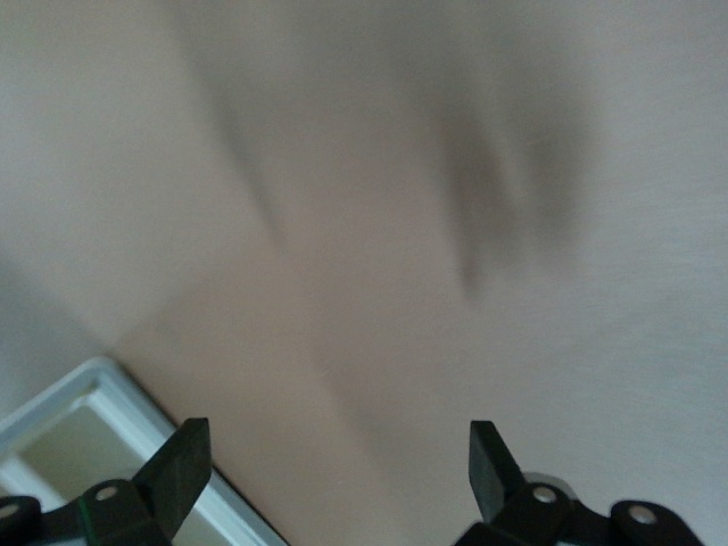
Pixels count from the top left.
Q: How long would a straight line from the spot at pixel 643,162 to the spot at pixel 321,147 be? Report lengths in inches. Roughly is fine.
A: 5 inches.
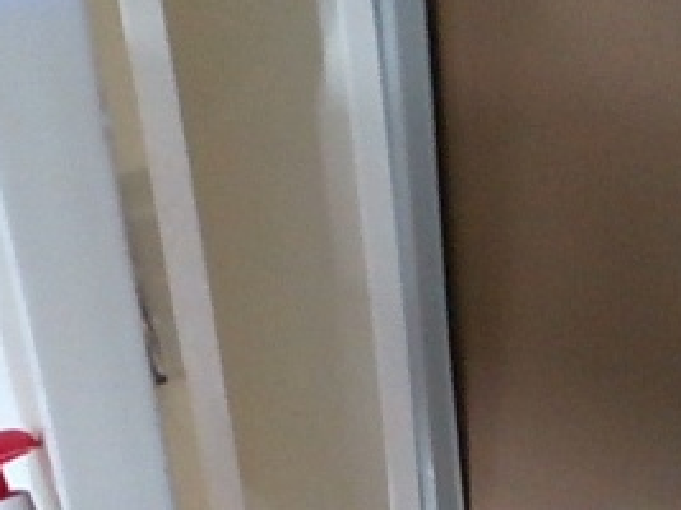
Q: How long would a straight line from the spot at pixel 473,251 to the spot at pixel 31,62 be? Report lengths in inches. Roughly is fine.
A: 9 inches.
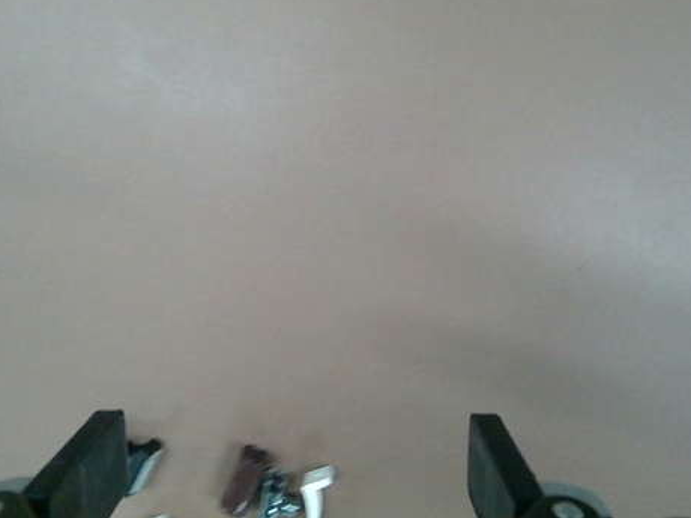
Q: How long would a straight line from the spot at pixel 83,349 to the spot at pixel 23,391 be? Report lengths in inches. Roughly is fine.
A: 3 inches.
